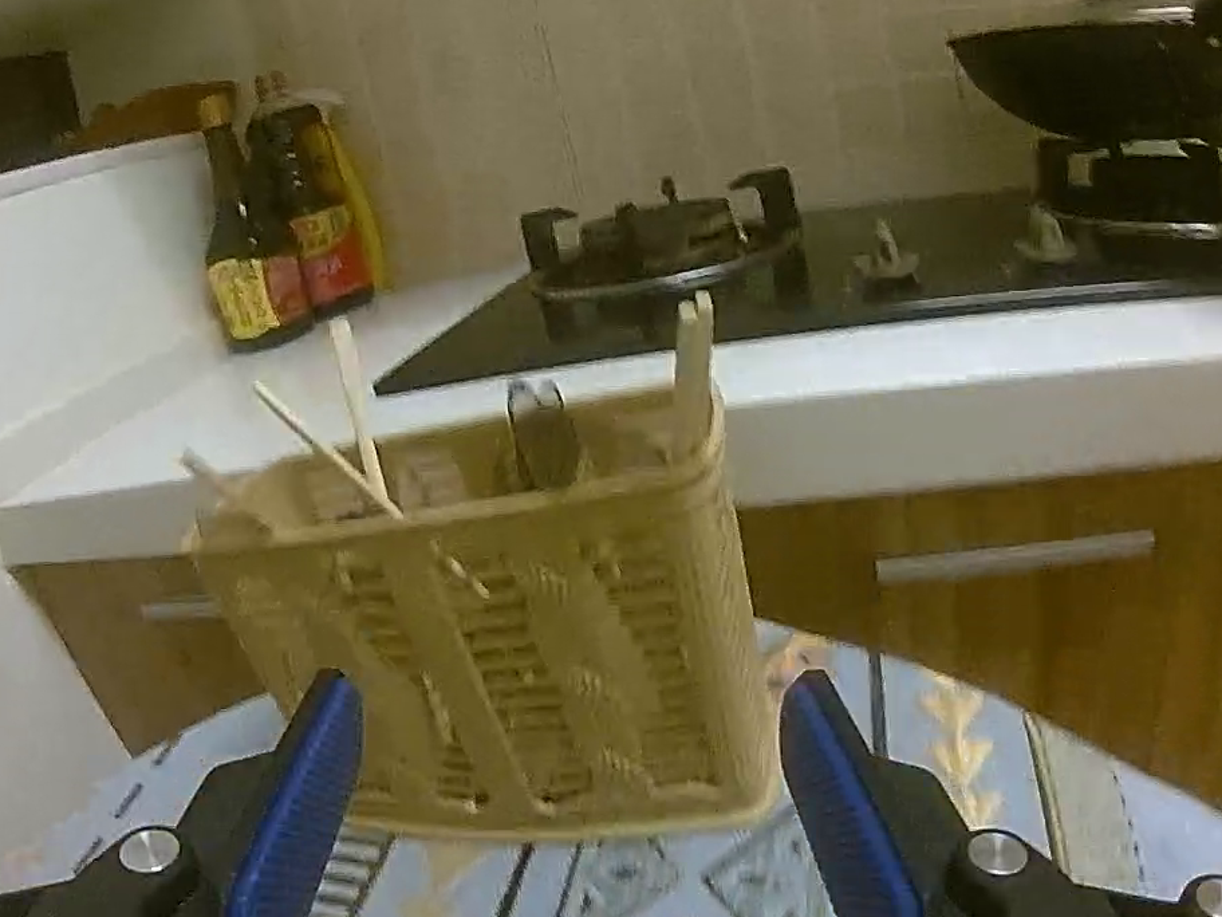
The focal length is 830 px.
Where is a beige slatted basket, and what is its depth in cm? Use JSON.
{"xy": [591, 692], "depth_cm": 25.6}
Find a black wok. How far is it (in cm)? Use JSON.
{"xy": [1119, 69], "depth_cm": 41.3}
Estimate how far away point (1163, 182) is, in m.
0.477
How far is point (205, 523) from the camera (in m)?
0.283
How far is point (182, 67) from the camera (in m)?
0.910
